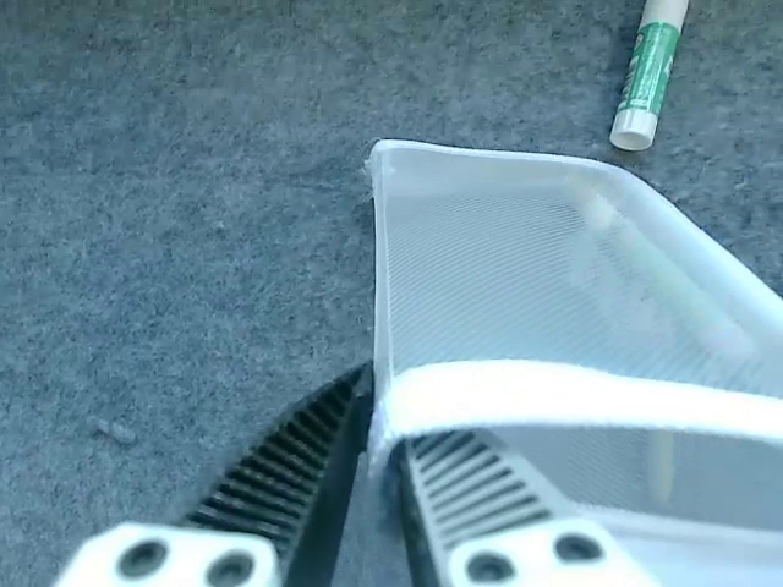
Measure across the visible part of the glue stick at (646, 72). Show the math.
Real size ≈ 1.9 cm
Endpoints: (629, 68), (668, 78)
Size in the image = √((668 − 629)² + (78 − 68)²) = 40 px
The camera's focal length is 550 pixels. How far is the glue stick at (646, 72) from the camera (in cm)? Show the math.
Distance from the camera = focal length × real size / size in the image = 550 × 1.9 / 40 = 26.1 cm
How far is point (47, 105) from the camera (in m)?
0.346
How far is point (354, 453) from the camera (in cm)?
11.3
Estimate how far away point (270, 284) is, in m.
0.299
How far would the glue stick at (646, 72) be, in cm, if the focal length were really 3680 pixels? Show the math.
Distance from the camera = focal length × real size / size in the image = 3680 × 1.9 / 40 = 174.8 cm
